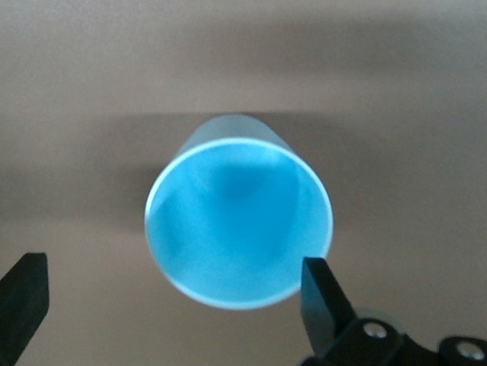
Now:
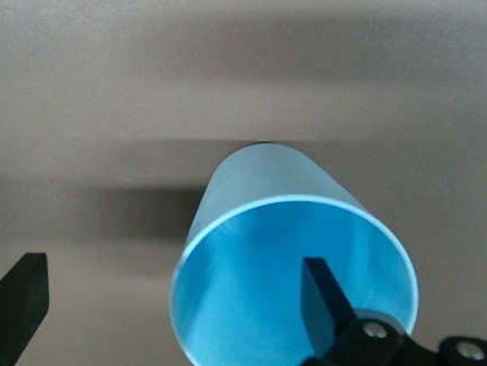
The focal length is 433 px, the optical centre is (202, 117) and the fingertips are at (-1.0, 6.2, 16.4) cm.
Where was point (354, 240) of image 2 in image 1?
[298, 195]
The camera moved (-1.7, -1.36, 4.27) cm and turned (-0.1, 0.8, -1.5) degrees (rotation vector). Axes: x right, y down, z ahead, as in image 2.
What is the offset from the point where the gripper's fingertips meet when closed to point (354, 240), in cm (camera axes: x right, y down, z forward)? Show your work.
In image 1: (298, 195)
Lens distortion: small
With the camera's turn undone = (298, 195) rotated by (0.1, -0.8, 1.5) degrees = (290, 196)
Shift in x = 290 − 354 = -64 px
Pixels from centre = 290 − 202 = 88 px
Depth = (focal length × move right − pixels from centre × move ahead) / shift = (433 × (-1.7) − 88 × 4.27) / (-64) = (-736.1 − 375.76) / (-64) = -1111.86 / (-64) = 17.4 cm
Right of the camera = (x − centre x) × depth / focal length = (354 − 202) × 17.4 / 433 = 6.1 cm
Down from the camera = (y − centre y) × depth / focal length = (240 − 117) × 17.4 / 433 = 4.9 cm
Offset = (right, down, depth) − fingertips = (6.1, 4.9, 17.4) − (-1.0, 6.2, 16.4) = (7.1, -1.3, 1.0) cm
Between the fingers? no
